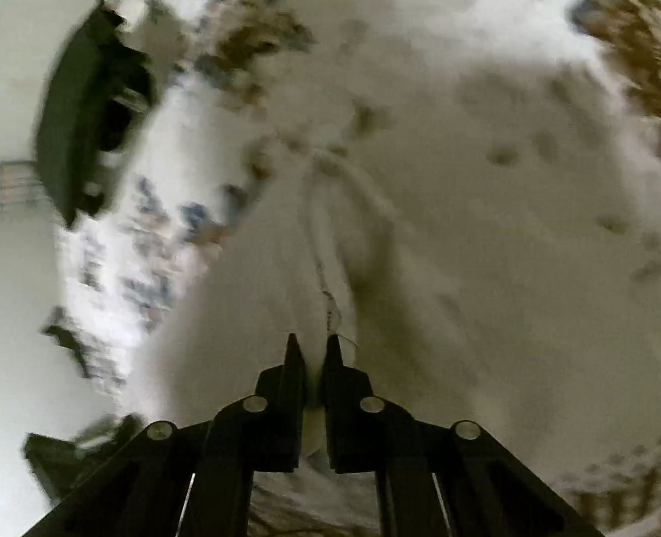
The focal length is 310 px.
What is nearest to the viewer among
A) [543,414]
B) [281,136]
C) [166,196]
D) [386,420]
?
[386,420]

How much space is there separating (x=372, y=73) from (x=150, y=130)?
29.3 centimetres

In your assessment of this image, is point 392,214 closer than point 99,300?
Yes

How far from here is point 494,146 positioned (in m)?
0.141

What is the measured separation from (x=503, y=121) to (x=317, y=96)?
12.7 centimetres

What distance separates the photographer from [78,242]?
1.688ft

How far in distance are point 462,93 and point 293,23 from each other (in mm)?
154

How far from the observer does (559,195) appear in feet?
0.411

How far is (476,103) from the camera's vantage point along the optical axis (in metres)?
0.141

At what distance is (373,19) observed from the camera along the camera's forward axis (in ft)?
0.526

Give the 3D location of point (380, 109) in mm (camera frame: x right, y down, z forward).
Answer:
(33, -99, 173)

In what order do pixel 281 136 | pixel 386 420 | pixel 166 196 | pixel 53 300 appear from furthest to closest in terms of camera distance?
pixel 53 300
pixel 166 196
pixel 281 136
pixel 386 420

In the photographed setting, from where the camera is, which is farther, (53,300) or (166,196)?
(53,300)

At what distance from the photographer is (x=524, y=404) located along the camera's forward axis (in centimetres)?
14.4

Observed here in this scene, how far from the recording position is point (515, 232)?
0.468 feet

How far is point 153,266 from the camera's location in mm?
333

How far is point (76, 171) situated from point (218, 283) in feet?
0.867

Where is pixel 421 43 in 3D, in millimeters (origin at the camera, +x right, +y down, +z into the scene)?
(59, -139, 149)

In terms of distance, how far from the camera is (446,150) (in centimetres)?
15.6

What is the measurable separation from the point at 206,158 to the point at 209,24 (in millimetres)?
164

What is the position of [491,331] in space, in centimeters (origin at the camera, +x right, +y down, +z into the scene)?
(9.1, 3.6, 15.4)

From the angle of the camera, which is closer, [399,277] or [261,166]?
[399,277]

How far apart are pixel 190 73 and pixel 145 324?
12.86 inches
